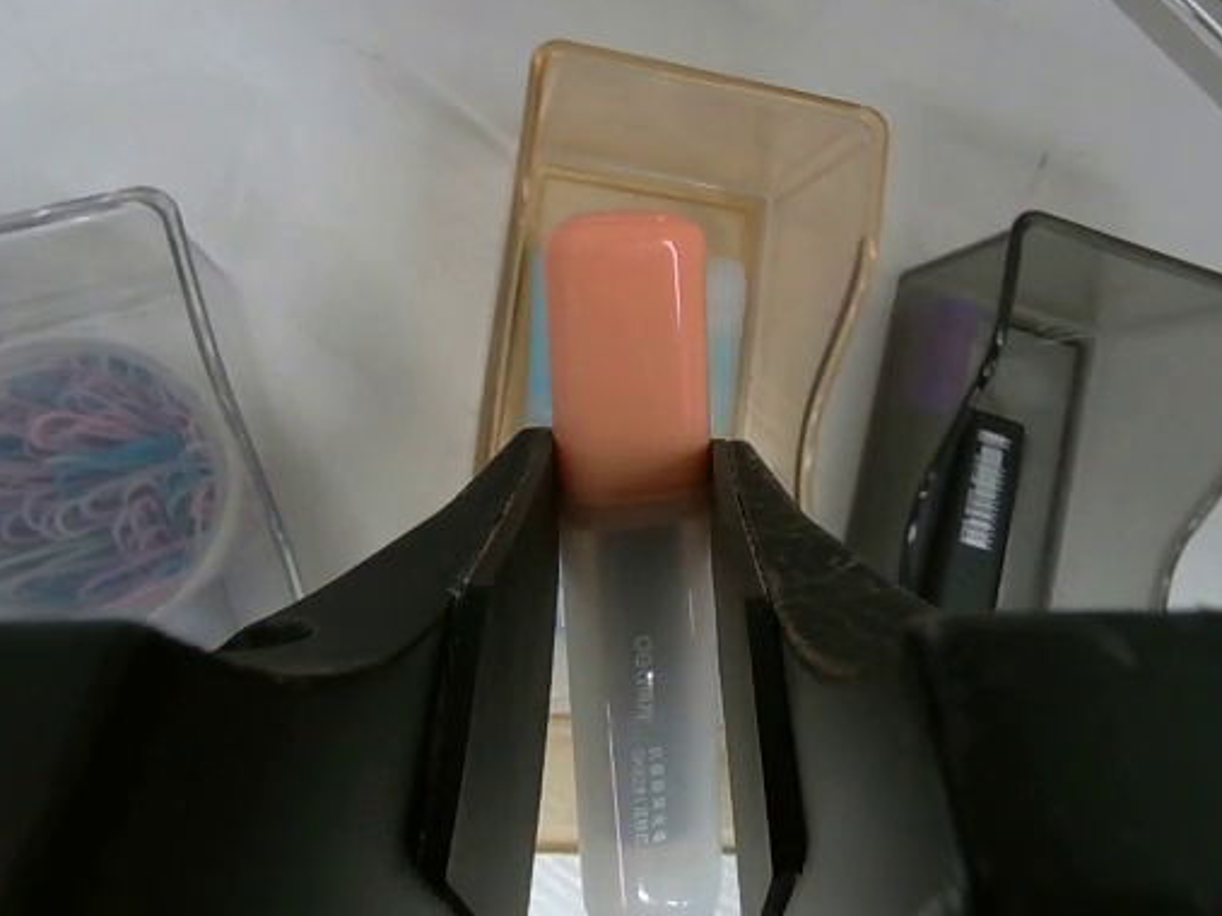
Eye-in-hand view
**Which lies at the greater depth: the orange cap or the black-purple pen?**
The black-purple pen.

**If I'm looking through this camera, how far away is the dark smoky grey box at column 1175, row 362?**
25.8 cm.

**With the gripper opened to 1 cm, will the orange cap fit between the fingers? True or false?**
False.

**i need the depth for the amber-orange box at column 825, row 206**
23.3 cm.

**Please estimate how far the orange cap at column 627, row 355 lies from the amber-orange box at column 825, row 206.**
11.4 cm.

